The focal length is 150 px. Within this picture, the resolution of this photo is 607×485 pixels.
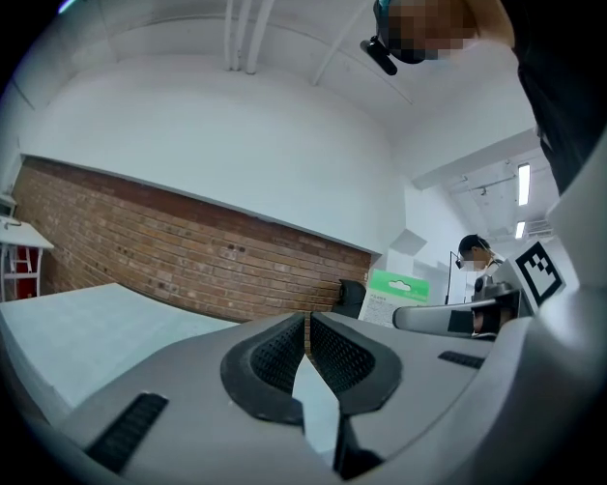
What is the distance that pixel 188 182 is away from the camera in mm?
669

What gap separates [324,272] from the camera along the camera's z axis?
1068 mm

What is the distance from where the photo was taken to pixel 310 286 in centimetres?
101.9

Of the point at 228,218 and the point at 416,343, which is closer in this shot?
the point at 416,343

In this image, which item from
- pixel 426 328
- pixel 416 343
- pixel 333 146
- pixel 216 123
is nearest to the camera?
pixel 416 343

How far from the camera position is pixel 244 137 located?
80.3cm

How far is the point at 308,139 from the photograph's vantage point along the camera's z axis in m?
0.98

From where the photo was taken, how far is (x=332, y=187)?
3.299ft

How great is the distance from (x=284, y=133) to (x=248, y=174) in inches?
17.39

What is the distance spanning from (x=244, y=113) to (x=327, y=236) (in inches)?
42.99

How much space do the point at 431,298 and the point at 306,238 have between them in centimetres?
197.2

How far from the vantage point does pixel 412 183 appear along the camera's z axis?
1.12m

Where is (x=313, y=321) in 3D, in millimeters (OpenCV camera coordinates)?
(7, 59, 101)

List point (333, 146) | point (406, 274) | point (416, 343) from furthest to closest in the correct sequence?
point (406, 274) → point (333, 146) → point (416, 343)

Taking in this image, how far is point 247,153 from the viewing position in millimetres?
807

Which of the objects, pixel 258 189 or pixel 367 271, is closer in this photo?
pixel 258 189

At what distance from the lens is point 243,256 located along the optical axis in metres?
0.88

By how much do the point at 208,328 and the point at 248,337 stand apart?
2.523 ft

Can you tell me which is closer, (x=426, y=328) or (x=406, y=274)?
(x=426, y=328)

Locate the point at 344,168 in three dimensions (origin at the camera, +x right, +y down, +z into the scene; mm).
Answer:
(329, -596, 1072)

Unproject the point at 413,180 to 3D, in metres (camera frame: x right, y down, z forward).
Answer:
(1.021, -0.582, 1.102)

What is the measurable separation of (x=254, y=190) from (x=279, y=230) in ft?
1.01

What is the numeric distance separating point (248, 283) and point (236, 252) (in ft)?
0.69
